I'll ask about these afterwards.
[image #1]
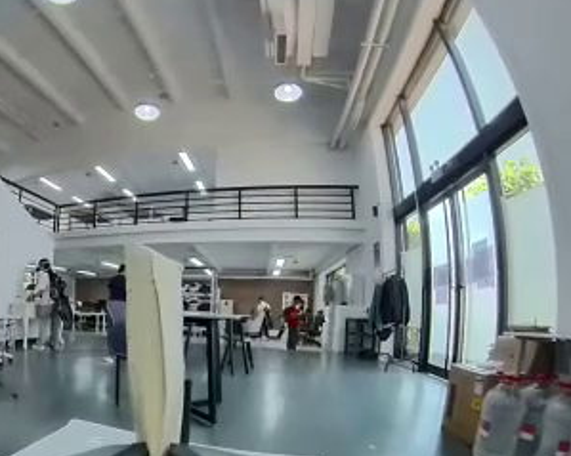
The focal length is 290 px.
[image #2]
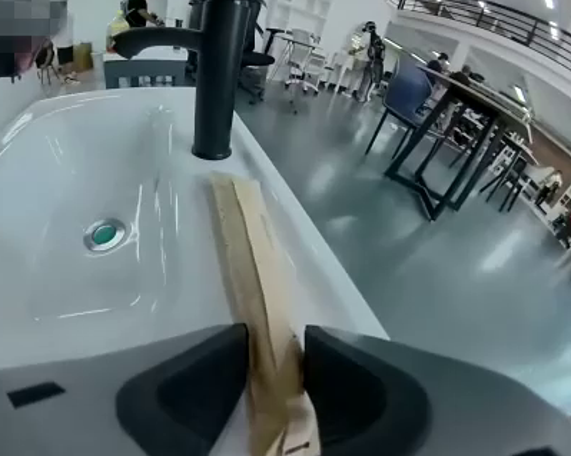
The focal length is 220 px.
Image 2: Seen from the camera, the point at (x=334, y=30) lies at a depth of 3.1 m.
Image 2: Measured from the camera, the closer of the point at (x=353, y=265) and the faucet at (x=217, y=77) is the faucet at (x=217, y=77).
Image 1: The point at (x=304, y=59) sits 5.1 m from the camera.
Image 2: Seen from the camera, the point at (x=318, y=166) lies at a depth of 1.3 m.
